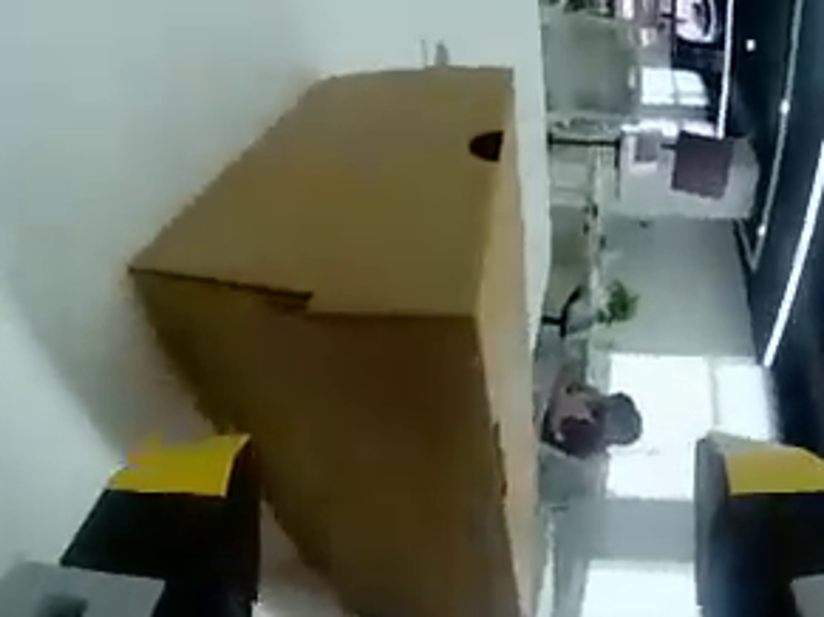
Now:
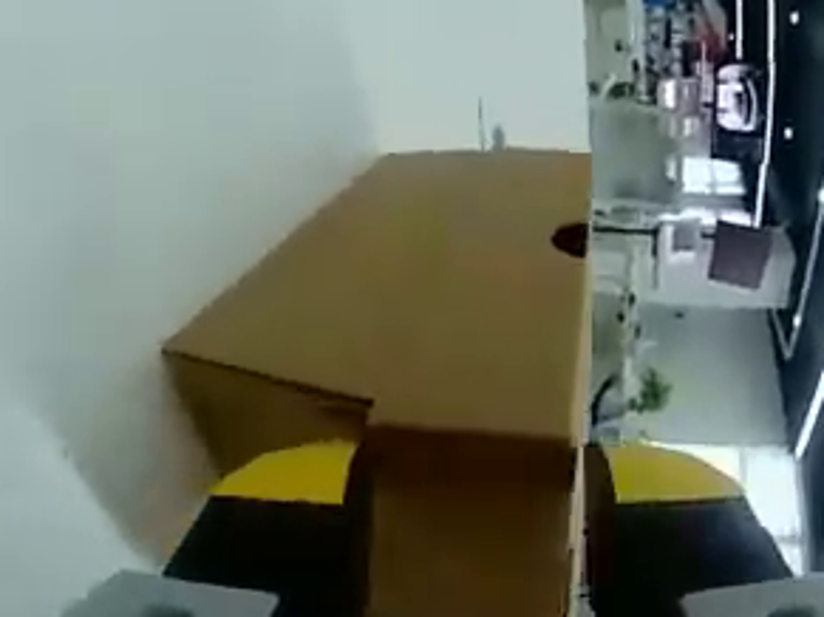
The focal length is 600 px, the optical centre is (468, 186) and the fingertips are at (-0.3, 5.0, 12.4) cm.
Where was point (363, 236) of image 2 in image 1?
[304, 152]
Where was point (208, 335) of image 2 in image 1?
[168, 251]
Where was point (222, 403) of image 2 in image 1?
[177, 309]
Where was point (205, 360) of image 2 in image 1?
[167, 274]
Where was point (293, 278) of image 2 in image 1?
[238, 191]
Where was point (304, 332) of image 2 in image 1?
[244, 234]
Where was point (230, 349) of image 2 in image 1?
[188, 261]
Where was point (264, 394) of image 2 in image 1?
[210, 293]
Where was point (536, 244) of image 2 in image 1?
[455, 153]
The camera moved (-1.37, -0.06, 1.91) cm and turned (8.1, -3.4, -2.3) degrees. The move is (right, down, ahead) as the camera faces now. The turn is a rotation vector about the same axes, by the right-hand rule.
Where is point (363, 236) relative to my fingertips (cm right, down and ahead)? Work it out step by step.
In image 1: (304, 152)
Lens distortion: too large to triangulate
Estimated depth ≈ 19.6 cm
Right of the camera = (x − centre x) × depth ÷ focal length = (363 − 468) × 19.6 ÷ 600 = -3.4 cm
Down from the camera = (y − centre y) × depth ÷ focal length = (236 − 186) × 19.6 ÷ 600 = 1.6 cm
Offset = (right, down, depth) − fingertips = (-3.4, 1.6, 19.6) − (-0.3, 5.0, 12.4) = (-3.1, -3.4, 7.2) cm
If I closed now, would that point be between the fingertips? no
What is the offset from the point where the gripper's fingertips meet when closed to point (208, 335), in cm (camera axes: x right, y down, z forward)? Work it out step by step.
In image 1: (168, 251)
Lens distortion: too large to triangulate
Estimated depth ≈ 14.7 cm
Right of the camera ≈ -7.0 cm
Down from the camera ≈ 4.0 cm
Offset = (right, down, depth) − fingertips = (-7.0, 4.0, 14.7) − (-0.3, 5.0, 12.4) = (-6.7, -1.0, 2.3) cm
If I closed now, would that point be between the fingertips? no
